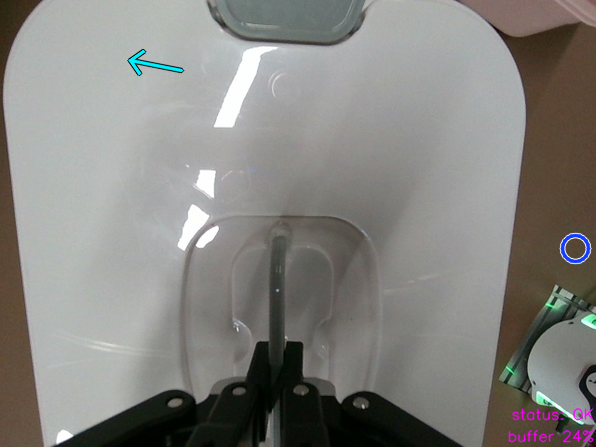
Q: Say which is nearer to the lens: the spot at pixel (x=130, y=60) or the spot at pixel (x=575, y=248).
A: the spot at pixel (x=130, y=60)
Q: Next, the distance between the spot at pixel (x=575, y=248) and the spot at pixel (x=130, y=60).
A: ~26.4 inches
